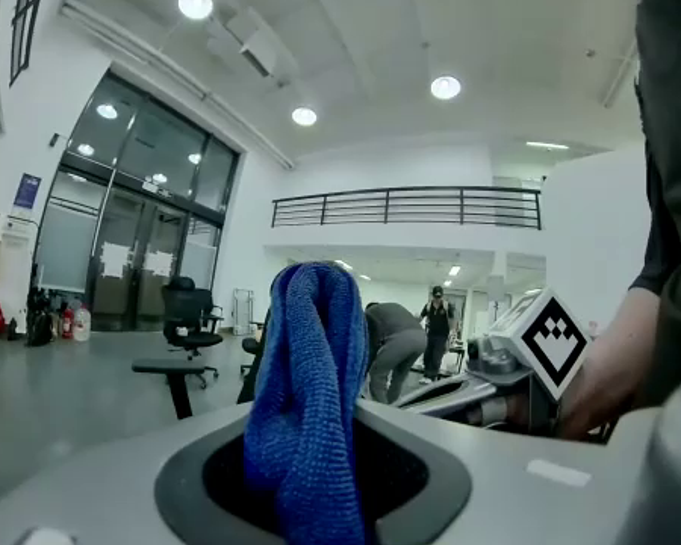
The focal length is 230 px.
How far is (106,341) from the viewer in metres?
2.226

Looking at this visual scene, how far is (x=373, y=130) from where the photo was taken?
5.139 meters

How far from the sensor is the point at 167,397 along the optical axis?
4.941ft

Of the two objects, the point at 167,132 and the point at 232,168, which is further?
the point at 232,168

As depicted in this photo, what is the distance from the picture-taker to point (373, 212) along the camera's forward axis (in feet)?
16.062

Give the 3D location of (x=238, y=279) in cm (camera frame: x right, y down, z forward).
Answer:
(-240.4, 14.0, 504.8)

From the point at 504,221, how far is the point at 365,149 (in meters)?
3.438

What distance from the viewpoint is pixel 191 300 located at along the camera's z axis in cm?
238.4

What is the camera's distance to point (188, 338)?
78.88 inches

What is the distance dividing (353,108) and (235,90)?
8.676 ft

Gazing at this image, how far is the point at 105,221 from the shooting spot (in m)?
2.529

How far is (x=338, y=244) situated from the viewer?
4.971 m

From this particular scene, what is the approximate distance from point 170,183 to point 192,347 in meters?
3.484

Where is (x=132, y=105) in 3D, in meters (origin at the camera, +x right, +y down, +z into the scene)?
(-3.548, -3.137, 2.586)

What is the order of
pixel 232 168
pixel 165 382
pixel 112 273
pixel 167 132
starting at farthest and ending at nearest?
pixel 232 168
pixel 167 132
pixel 112 273
pixel 165 382

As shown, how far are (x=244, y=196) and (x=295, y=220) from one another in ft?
4.547

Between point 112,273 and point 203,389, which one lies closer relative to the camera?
point 203,389
